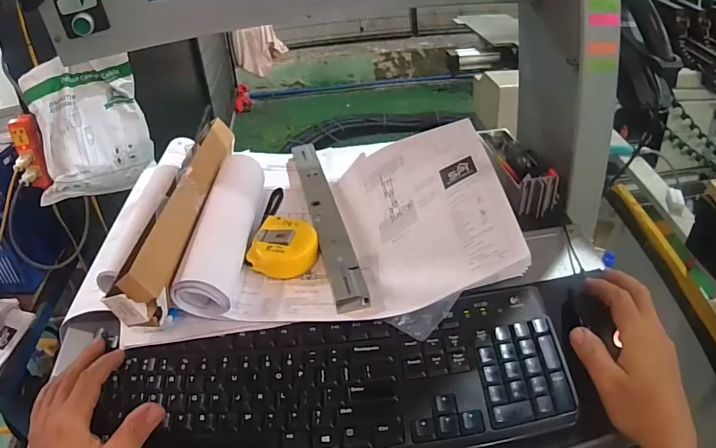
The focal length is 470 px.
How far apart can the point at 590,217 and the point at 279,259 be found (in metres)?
0.420

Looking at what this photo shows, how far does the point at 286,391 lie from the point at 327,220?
20.0 cm

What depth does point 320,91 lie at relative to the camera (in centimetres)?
393.4

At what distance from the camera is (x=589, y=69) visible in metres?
0.483

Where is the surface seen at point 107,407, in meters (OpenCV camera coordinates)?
(-0.212, 0.167, 0.353)

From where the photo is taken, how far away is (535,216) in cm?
55.7

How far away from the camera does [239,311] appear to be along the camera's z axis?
0.426 meters

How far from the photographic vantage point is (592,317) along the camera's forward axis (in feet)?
1.284

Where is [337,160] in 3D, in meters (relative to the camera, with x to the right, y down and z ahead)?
(-0.027, -0.085, 0.635)

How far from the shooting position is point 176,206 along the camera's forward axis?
1.457 ft

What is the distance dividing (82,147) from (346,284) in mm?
555

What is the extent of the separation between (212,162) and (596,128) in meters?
0.479

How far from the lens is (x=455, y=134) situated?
485 mm

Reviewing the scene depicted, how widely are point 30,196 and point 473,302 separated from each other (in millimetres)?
1068

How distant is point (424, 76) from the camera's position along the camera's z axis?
4195mm

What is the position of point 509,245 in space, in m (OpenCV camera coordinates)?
(0.128, 0.019, 0.382)

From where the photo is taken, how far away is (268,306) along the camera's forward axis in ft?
1.418
